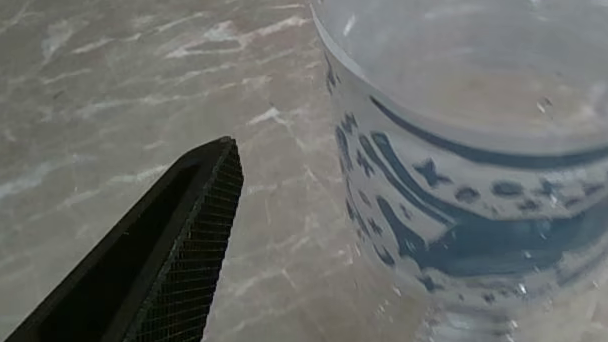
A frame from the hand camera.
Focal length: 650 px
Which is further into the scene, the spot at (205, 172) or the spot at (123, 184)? The spot at (123, 184)
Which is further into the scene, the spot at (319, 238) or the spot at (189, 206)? The spot at (319, 238)
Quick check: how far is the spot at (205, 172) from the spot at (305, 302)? About 5.7 inches
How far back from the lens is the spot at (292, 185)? About 10.8 inches
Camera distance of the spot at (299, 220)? About 10.4 inches
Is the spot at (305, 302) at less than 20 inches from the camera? Yes
